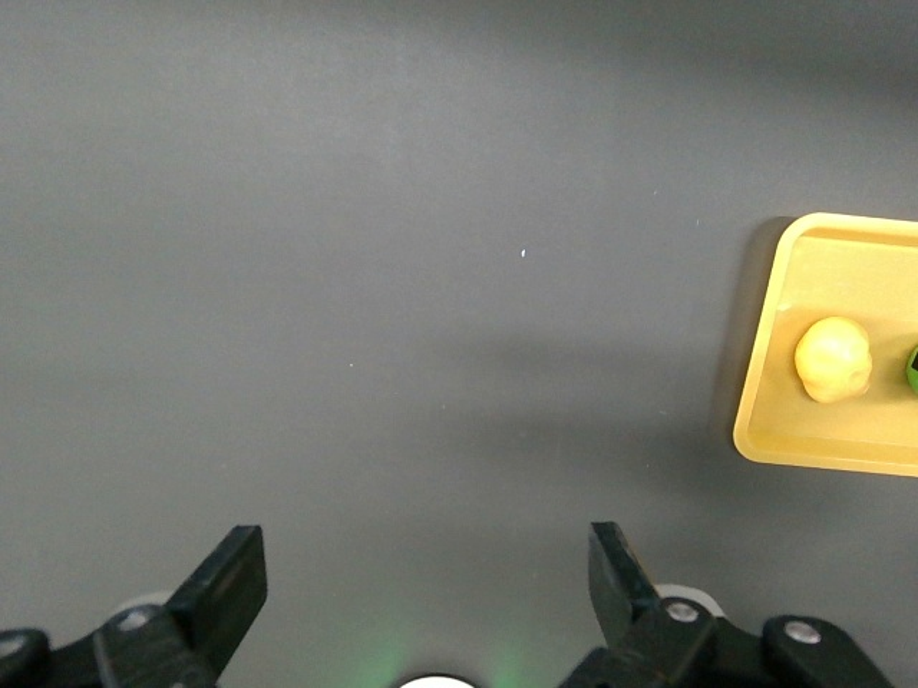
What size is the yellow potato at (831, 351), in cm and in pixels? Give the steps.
Real size ≈ 8.3 cm
Edges: (827, 319), (839, 400)
Apparent size = √((839 − 827)² + (400 − 319)²) = 82 px
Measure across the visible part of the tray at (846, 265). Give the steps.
Real size ≈ 26.8 cm
Edges: (824, 466), (847, 215)
Apparent size = √((847 − 824)² + (466 − 215)²) = 252 px
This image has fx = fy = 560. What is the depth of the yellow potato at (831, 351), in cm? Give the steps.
Depth = focal length × real size / apparent size = 560 × 8.3 / 82 = 56.7 cm
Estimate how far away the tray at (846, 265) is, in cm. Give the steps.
Depth = focal length × real size / apparent size = 560 × 26.8 / 252 = 59.6 cm
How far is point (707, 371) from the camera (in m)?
0.601
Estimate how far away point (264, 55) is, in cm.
52.7
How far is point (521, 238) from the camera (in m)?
0.568
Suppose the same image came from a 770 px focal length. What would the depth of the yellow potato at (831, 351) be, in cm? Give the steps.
Depth = focal length × real size / apparent size = 770 × 8.3 / 82 = 77.9 cm
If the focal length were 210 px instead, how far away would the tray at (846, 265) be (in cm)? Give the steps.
Depth = focal length × real size / apparent size = 210 × 26.8 / 252 = 22.3 cm
